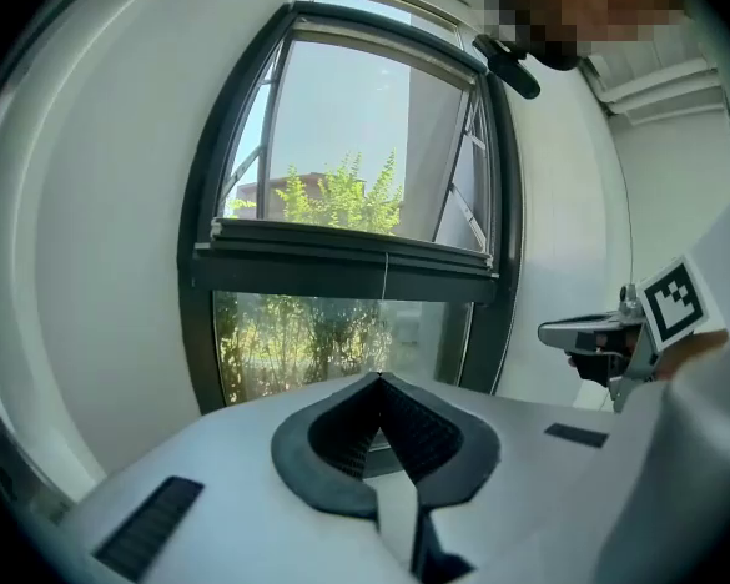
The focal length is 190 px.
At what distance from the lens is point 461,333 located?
60.6cm

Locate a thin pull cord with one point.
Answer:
(384, 276)

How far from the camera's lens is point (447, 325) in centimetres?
68.1

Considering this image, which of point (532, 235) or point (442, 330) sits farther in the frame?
point (442, 330)

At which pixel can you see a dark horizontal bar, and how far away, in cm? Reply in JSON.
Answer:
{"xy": [353, 263], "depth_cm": 36.7}

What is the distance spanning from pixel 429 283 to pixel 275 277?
1.070 feet

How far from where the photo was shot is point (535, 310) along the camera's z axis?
376mm

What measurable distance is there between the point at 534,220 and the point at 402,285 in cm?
40.6

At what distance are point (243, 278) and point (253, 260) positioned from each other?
1.64 inches

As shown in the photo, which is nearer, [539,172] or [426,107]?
[539,172]

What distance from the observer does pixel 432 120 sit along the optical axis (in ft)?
1.726

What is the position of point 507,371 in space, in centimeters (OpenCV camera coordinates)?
(40.9, 23.8, 44.7)

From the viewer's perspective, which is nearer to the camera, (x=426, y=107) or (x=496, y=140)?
(x=496, y=140)

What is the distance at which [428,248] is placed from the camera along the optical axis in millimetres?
398

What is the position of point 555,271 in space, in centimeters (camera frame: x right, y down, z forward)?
(45.1, -4.3, 32.4)

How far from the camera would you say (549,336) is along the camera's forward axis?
158mm

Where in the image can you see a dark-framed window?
[353,214]

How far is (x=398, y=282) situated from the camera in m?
0.397

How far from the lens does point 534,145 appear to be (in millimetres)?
321

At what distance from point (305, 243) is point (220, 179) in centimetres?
21.8
